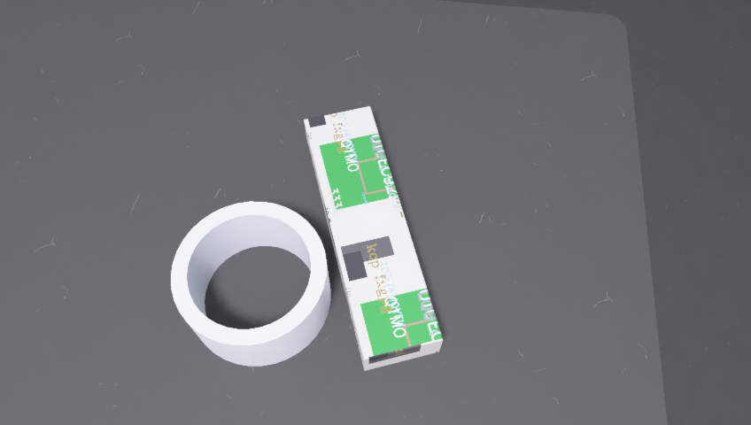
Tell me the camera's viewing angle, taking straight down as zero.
28 deg
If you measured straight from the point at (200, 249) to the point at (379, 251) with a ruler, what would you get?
11.5 centimetres
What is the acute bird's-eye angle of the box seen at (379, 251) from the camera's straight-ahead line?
15 deg
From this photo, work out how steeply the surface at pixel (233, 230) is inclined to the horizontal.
90 deg
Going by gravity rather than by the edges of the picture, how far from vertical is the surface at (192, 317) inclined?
90 deg
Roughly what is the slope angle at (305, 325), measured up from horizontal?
90 deg
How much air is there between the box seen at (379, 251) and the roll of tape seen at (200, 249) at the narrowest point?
0.8 centimetres
